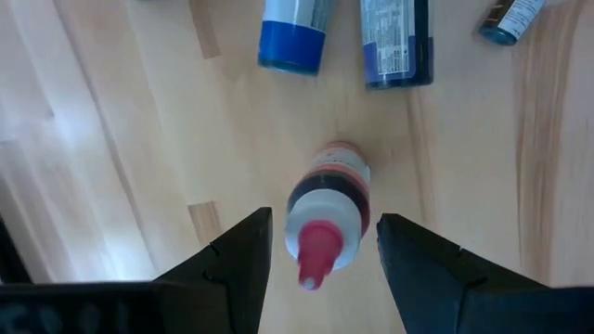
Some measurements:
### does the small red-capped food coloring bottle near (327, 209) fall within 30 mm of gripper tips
Yes

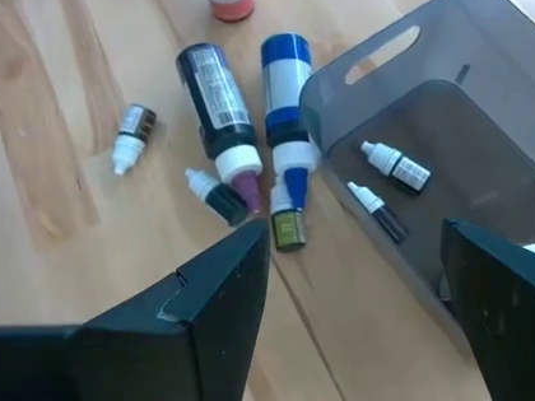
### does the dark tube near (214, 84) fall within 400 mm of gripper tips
Yes

